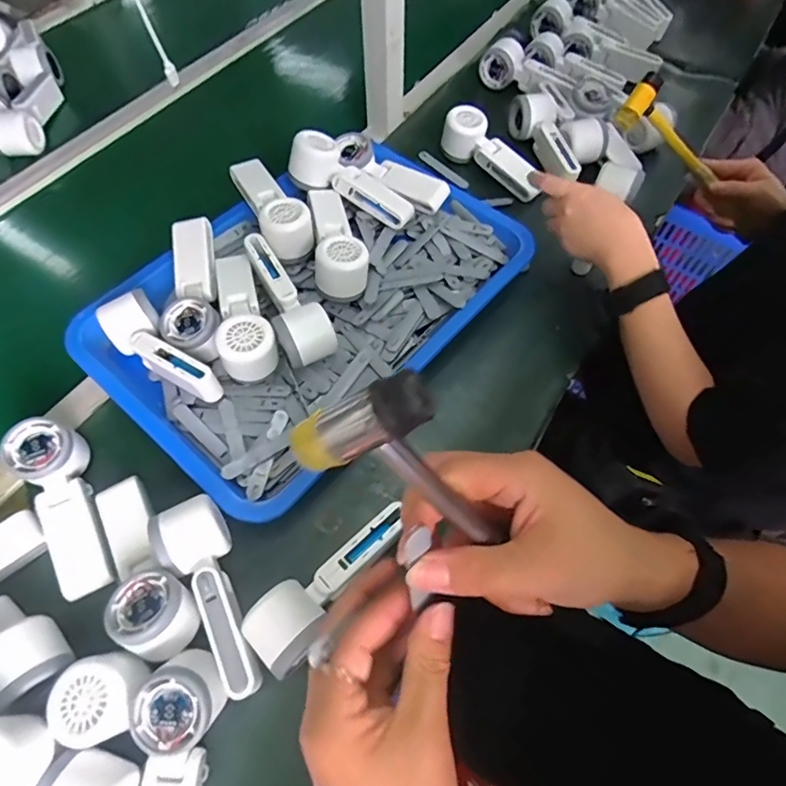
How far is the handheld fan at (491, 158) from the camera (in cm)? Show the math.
Edges: (448, 112), (529, 202)
True span ≈ 17.0 cm
Span in pixels = √((529 - 448)² + (202 - 112)²) = 121 px
Focal length ≈ 500 px
Distance from the camera = focal length · true span / span in pixels = 500 · 17.0 / 121 = 70.2 cm
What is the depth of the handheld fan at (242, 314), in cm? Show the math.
Edges: (220, 258), (258, 381)
True span ≈ 13.8 cm
Span in pixels = √((258 - 220)² + (381 - 258)²) = 129 px
Distance from the camera = focal length · true span / span in pixels = 500 · 13.8 / 129 = 53.5 cm
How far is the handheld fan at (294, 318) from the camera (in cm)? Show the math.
Edges: (255, 232), (312, 363)
True span ≈ 15.6 cm
Span in pixels = √((312 - 255)² + (363 - 232)²) = 143 px
Distance from the camera = focal length · true span / span in pixels = 500 · 15.6 / 143 = 54.5 cm
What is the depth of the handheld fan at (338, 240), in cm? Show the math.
Edges: (333, 190), (342, 301)
True span ≈ 12.9 cm
Span in pixels = √((342 - 333)² + (301 - 190)²) = 111 px
Distance from the camera = focal length · true span / span in pixels = 500 · 12.9 / 111 = 58.1 cm
